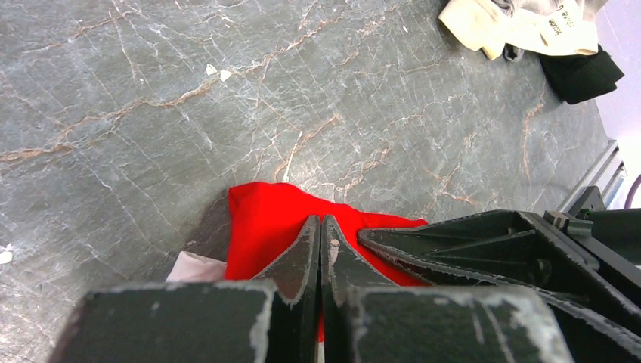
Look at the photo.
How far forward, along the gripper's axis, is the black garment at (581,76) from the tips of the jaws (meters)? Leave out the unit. 0.268
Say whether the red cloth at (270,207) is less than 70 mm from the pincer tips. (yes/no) Yes.
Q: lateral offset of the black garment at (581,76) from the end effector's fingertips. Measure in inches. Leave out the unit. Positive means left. -12.4
